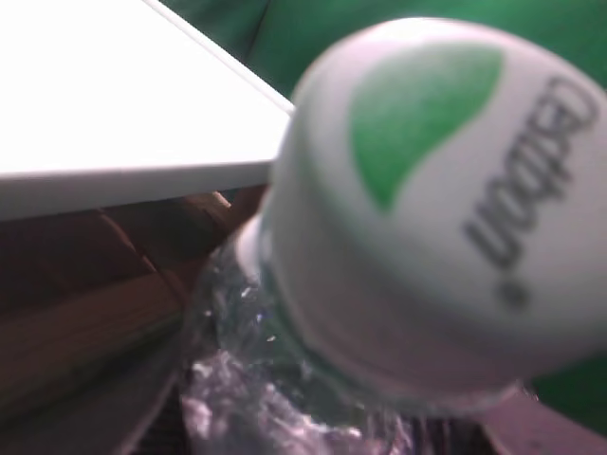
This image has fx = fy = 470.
The surface at (190,185): less than 9 cm from camera?
Answer:
no
Any idea how far the surface at (90,192) is from the surface at (241,135)? (in centimetres) Use a full sentence.
Answer:
The surface at (90,192) and the surface at (241,135) are 11.3 cm apart.
what is distance of the surface at (264,142) to the camera
(in centimetres) Use a full sentence.
Answer:
The camera sees the surface at (264,142) at a depth of 26.0 cm.
